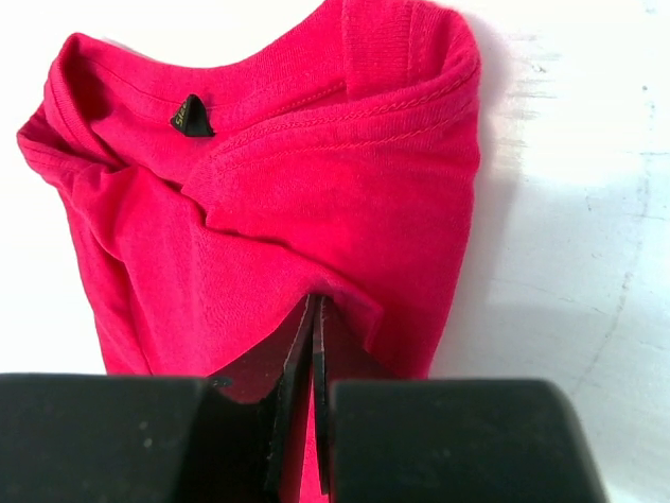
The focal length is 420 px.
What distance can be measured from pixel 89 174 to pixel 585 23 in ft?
0.653

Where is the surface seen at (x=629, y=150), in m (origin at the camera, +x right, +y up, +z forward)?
(0.060, 0.021, 0.084)

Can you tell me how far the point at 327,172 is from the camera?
126 mm

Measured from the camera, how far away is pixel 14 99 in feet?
0.863

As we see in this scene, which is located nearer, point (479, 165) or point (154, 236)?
point (479, 165)

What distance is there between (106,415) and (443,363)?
4.35 inches

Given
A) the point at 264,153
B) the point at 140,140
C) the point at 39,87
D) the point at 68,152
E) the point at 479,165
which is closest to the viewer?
the point at 479,165

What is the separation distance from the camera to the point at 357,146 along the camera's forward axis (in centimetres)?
11.8

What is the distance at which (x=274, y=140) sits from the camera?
0.431ft

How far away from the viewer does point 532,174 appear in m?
0.097

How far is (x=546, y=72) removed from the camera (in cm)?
8.9

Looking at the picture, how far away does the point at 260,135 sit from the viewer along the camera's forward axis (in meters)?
0.134

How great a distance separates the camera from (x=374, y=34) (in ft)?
0.362

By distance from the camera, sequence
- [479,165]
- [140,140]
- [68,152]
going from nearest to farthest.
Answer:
[479,165] → [140,140] → [68,152]

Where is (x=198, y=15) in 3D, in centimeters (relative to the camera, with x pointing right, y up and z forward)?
(-4.8, 8.3, 14.7)

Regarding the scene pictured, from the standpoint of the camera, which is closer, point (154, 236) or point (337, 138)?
point (337, 138)

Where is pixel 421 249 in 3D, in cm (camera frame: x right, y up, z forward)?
(2.4, 0.0, 11.7)

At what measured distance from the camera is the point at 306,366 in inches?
3.27

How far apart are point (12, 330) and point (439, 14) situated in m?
0.512

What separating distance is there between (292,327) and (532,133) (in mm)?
74

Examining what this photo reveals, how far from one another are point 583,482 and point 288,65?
129 millimetres

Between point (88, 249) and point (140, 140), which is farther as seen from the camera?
point (88, 249)

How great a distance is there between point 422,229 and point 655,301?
5.5 cm
